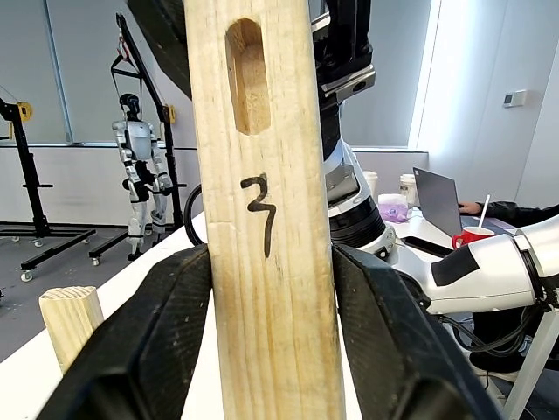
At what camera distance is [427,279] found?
30.3cm

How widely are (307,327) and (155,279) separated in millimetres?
48

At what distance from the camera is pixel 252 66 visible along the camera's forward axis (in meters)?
0.090

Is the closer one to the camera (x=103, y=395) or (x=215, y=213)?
(x=103, y=395)

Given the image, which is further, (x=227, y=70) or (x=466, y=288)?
(x=466, y=288)

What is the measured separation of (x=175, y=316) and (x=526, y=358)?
108.9 cm

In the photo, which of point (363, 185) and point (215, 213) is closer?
point (215, 213)

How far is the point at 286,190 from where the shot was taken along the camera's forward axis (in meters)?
0.084

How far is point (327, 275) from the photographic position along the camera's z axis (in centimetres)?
8.5

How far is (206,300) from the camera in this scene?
0.288 feet

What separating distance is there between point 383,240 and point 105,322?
0.881 feet

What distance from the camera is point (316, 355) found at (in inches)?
3.38

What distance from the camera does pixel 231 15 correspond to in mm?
81

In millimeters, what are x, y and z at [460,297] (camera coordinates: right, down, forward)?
(196, 74, 288)

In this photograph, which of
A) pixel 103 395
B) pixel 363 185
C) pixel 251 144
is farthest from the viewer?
pixel 363 185

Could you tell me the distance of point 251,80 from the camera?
0.091 metres

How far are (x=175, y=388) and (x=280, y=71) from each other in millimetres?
92

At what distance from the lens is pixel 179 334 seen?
0.224 feet

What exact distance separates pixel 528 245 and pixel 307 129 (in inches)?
12.02

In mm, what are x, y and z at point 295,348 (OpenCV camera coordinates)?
(5, 39, 86)

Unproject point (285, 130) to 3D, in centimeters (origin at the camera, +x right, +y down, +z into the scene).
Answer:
(0.2, -3.1, 8.3)

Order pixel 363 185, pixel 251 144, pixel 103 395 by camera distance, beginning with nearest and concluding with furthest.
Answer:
pixel 103 395 < pixel 251 144 < pixel 363 185

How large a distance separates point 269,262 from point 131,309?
40 mm
